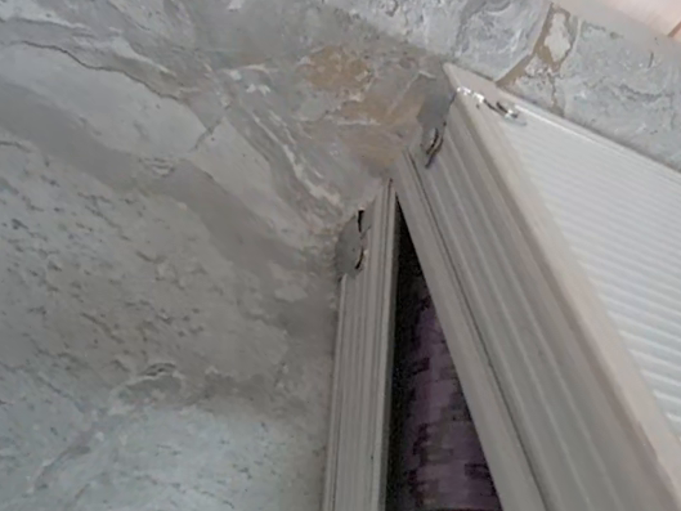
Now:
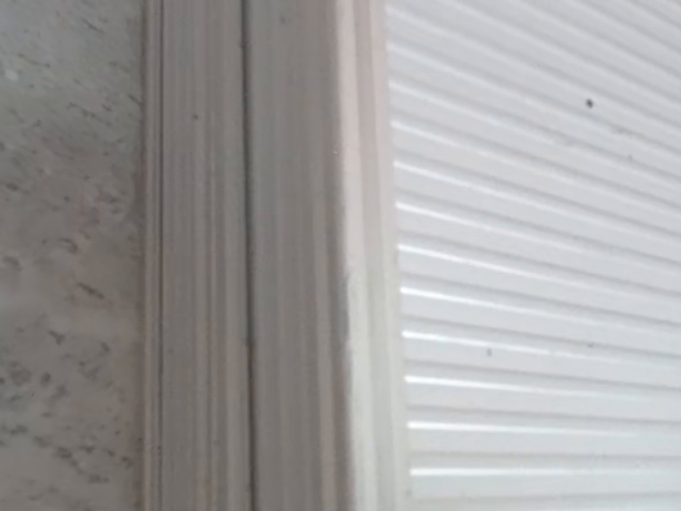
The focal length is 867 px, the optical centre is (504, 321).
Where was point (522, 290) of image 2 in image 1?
out of view
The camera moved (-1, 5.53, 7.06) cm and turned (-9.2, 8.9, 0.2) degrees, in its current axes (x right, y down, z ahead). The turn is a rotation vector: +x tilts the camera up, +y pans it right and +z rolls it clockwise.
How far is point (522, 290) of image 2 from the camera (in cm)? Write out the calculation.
Same point in image 1: out of view, so can't triangulate
Estimated depth: about 11.2 cm
